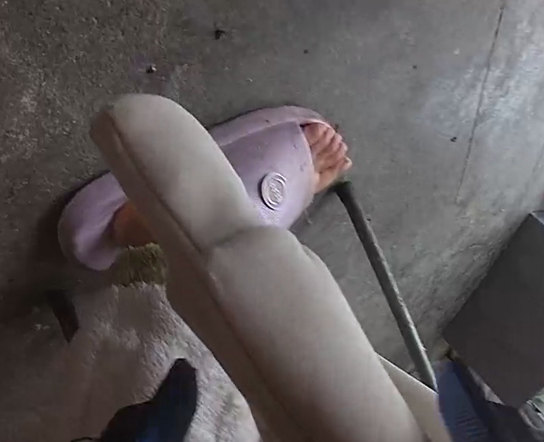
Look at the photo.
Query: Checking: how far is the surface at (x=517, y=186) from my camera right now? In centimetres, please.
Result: Around 78.4 cm.
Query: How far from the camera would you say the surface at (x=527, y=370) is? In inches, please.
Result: Around 42.9 in.
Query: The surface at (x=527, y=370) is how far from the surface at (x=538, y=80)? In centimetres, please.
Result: Around 96.8 cm.
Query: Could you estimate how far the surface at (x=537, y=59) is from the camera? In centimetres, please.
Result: Around 49.7 cm.
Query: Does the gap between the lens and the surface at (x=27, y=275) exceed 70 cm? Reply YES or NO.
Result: NO.
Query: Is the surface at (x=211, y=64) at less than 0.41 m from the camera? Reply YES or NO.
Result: YES.
